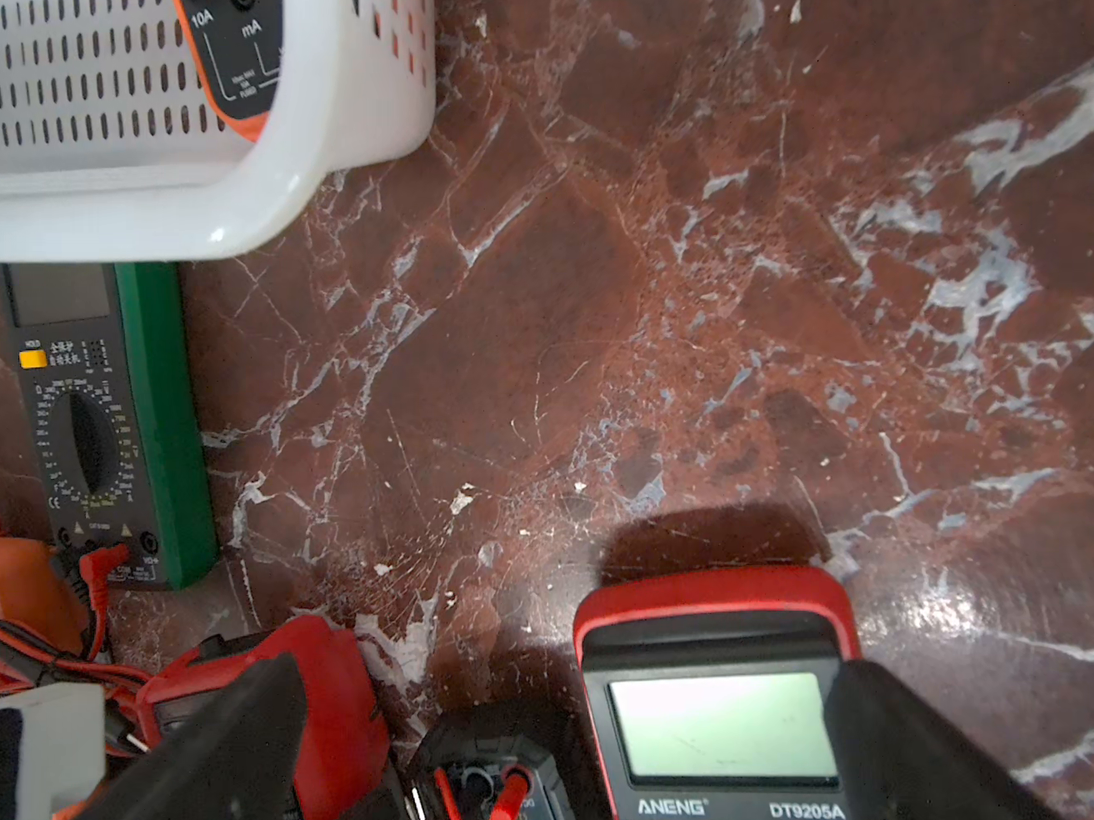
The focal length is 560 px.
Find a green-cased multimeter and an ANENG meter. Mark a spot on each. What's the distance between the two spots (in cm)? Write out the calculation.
Green-cased multimeter: pixel (92, 319), depth ~ 23.9 cm
ANENG meter: pixel (715, 656), depth ~ 17.0 cm
Difference across the image ~ 26.5 cm
Depth difference = 23.9 - 17.0 = 6.9 cm
Total distance = sqrt(difference across the image**2 + depth difference**2) = sqrt(26.5**2 + 6.9**2) = 27.4 cm
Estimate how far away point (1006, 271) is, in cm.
16.1
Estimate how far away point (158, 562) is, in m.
0.251
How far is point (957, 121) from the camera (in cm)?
16.0
